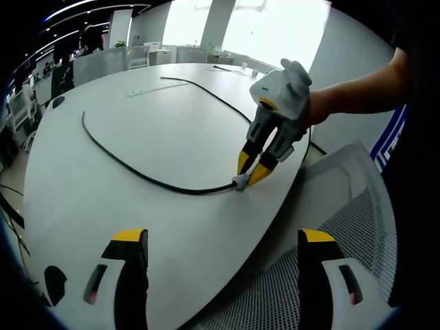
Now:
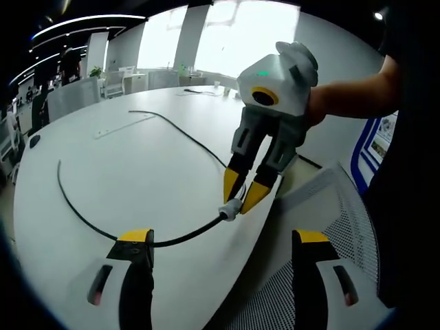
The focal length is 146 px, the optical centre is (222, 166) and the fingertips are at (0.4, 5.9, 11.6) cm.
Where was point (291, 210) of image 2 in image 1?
[314, 180]
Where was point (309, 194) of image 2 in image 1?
[331, 165]
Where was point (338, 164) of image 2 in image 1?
[359, 142]
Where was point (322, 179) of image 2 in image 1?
[344, 153]
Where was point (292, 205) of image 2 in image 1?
[315, 175]
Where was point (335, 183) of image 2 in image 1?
[357, 158]
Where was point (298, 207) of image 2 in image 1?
[321, 177]
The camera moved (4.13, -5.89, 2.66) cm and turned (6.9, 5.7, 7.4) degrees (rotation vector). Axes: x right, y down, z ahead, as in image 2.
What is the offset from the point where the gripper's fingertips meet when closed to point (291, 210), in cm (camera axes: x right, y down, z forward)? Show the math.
Match in image 1: (314, 180)
Lens distortion: too large to triangulate
Depth ≈ 29.0 cm
Right of the camera ≈ 15.6 cm
Down from the camera ≈ 9.9 cm
From the fingertips = (right, down, depth) − fingertips = (15.6, 9.9, 29.0) − (0.4, 5.9, 11.6) = (15.2, 4.0, 17.4) cm
Between the fingers? no
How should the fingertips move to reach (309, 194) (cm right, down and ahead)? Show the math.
Match in image 1: (331, 165)
Lens distortion: too large to triangulate
Depth ≈ 27.2 cm
Right of the camera ≈ 18.8 cm
Down from the camera ≈ 6.0 cm
From the fingertips = (right, down, depth) − fingertips = (18.8, 6.0, 27.2) − (0.4, 5.9, 11.6) = (18.4, 0.1, 15.6) cm
Between the fingers? no
